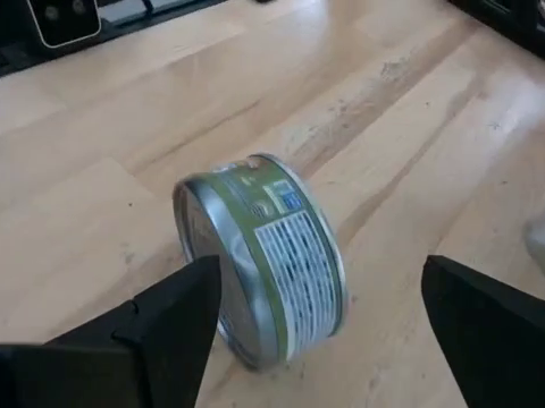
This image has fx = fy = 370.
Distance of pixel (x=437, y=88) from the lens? 35.6 cm
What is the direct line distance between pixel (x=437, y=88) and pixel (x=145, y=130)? 28.0 cm
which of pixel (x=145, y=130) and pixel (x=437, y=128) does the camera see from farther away Pixel (x=437, y=128)
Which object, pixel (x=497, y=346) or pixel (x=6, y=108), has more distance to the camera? Pixel (x=6, y=108)
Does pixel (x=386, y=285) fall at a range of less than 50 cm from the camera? Yes
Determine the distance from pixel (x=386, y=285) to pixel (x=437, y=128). 17.3 cm
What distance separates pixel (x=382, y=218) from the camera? 24.4 cm
